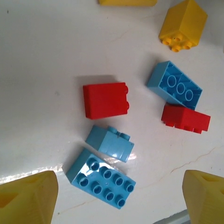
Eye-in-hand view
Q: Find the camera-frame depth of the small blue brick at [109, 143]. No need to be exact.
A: 0.16 m
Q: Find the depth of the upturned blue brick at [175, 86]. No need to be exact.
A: 0.20 m
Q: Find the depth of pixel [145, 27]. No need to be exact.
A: 0.20 m
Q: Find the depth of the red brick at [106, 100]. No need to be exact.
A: 0.17 m
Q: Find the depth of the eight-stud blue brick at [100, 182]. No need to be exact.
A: 0.17 m
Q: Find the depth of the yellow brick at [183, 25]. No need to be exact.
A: 0.18 m
